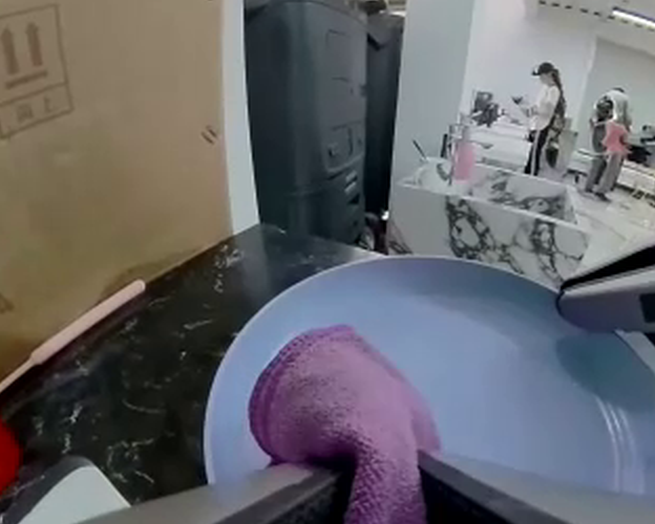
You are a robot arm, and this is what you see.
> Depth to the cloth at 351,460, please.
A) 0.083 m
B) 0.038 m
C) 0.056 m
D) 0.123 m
A
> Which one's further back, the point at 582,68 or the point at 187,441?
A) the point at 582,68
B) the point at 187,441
A
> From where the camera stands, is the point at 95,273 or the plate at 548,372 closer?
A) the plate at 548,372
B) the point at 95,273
A
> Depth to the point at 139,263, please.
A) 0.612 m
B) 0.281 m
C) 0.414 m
B
